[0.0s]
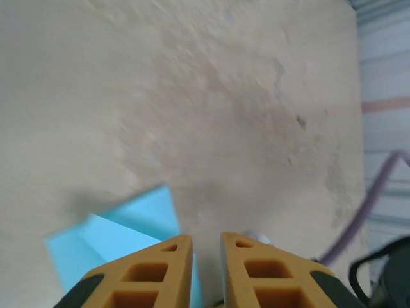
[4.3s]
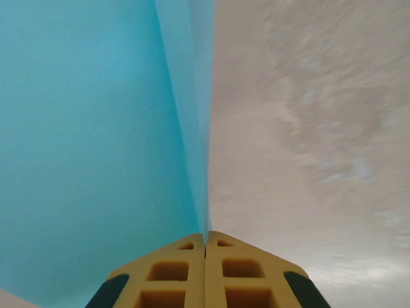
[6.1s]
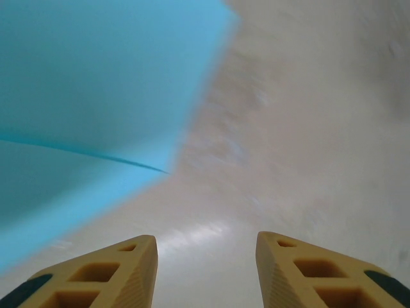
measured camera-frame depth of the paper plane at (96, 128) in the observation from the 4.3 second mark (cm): 18.2
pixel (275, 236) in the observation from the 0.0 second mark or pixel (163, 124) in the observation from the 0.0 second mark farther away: pixel (275, 236) in the observation from the 0.0 second mark
